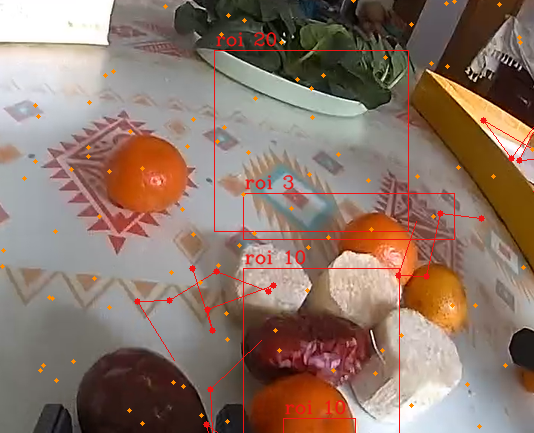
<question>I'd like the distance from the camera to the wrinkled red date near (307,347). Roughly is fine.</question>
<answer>The wrinkled red date near (307,347) has a depth from the camera of 14 cm.</answer>
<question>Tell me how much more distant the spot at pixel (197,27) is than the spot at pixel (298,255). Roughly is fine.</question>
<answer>Taking the spot at pixel (298,255) as the reference, the spot at pixel (197,27) is farther away by 14 cm.</answer>
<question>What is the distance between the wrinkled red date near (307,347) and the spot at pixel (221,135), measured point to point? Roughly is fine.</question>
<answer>Taking depth into account, the wrinkled red date near (307,347) and the spot at pixel (221,135) are 16 cm apart.</answer>
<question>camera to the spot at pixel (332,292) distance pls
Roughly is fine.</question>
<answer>The spot at pixel (332,292) sits 17 cm from the camera.</answer>
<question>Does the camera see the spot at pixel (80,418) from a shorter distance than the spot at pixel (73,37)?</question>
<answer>Yes</answer>
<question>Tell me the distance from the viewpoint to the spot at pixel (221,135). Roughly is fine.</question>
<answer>In this image, the depth of the spot at pixel (221,135) is roughly 27 cm.</answer>
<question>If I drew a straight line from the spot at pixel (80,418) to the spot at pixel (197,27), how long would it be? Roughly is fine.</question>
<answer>Measured in 3D, the distance from the spot at pixel (80,418) to the spot at pixel (197,27) is 32 cm.</answer>
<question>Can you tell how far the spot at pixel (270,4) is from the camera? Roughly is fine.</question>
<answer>In this image, the depth of the spot at pixel (270,4) is roughly 34 cm.</answer>
